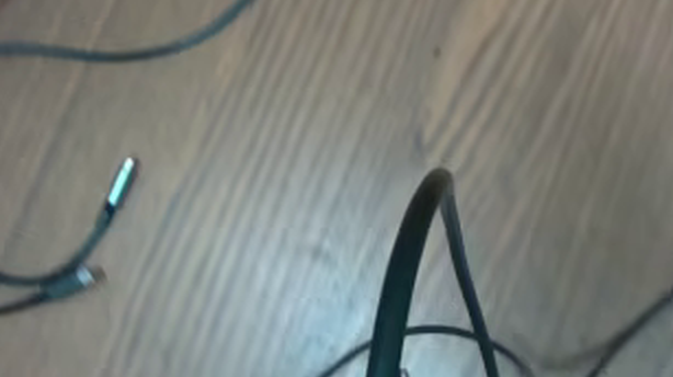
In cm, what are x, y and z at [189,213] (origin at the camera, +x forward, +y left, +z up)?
(41.5, 8.4, -1.5)

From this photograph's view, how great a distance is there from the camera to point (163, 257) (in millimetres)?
414

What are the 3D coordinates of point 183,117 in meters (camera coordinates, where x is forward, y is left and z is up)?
(0.424, 0.089, 0.042)

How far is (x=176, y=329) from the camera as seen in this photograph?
407 mm

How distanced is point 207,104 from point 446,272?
0.556ft

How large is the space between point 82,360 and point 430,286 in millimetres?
203

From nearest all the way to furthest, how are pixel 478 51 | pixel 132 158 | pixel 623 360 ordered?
pixel 623 360 → pixel 478 51 → pixel 132 158

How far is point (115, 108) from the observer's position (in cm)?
43.3

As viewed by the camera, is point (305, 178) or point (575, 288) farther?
point (305, 178)

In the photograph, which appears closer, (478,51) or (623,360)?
(623,360)

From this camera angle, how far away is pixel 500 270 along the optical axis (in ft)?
1.249

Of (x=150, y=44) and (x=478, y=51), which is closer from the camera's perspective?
(x=478, y=51)

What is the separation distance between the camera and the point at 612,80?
1.262ft

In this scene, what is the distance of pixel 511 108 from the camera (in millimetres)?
392

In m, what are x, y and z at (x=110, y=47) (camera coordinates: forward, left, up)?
(0.439, 0.135, 0.085)

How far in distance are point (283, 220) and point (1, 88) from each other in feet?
0.645

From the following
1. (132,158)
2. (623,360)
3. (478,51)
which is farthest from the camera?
(132,158)

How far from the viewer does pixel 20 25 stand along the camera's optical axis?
0.452 metres

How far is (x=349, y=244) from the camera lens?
0.397 meters

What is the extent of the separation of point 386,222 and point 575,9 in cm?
16.0

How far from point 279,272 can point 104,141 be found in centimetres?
13.3

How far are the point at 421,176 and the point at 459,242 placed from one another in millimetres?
42

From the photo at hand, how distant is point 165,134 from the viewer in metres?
0.425
